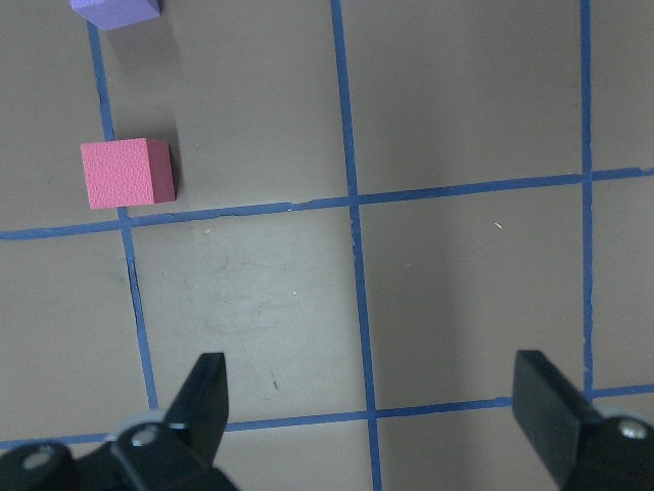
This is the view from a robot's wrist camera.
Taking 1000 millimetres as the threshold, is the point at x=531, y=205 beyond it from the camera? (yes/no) No
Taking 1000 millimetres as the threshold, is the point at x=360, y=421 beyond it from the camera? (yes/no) No
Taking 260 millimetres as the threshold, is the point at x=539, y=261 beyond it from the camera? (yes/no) Yes
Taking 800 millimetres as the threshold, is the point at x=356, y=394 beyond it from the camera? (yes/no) No
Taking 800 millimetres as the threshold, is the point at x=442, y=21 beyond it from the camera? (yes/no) No
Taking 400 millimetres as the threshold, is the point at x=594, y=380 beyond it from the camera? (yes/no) Yes
